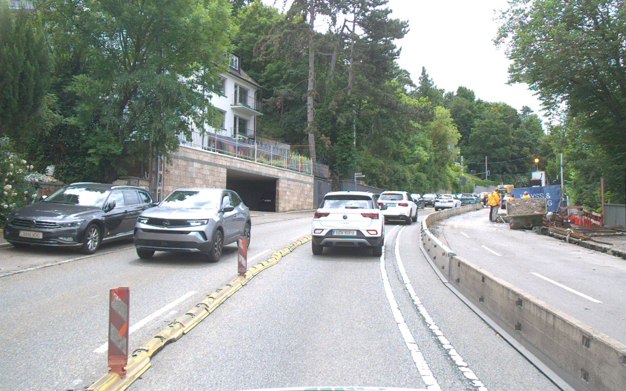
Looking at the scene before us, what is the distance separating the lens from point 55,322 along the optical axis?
5.92m

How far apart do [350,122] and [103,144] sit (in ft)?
96.1

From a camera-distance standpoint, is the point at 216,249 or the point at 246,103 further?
the point at 246,103

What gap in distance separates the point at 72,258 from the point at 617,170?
23.2m

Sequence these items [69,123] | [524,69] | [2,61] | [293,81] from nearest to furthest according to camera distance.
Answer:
[2,61] < [69,123] < [524,69] < [293,81]

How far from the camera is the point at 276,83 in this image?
57723 millimetres

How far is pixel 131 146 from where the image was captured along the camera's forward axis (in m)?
20.2

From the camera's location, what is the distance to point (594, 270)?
36.9 ft

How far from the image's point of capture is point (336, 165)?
46784mm

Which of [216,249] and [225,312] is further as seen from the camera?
[216,249]

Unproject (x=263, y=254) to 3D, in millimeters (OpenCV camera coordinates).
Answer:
(-1319, 1452, 12797)

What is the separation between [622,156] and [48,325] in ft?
81.6

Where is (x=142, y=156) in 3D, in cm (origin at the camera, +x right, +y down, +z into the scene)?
(-745, -147, 2241)

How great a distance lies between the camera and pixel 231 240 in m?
12.4

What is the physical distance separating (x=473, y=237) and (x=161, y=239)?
476 inches

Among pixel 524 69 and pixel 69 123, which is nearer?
pixel 69 123

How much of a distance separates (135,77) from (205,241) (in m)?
10.1

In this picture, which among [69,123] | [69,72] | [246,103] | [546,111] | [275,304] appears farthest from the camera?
[246,103]

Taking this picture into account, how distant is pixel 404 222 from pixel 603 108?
11.0m

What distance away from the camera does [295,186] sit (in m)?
37.3

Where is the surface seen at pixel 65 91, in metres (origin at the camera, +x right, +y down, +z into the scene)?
(-10.22, -3.89, 21.31)

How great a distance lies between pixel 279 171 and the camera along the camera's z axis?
34993 millimetres

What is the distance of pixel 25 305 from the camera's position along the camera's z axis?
6.71 metres
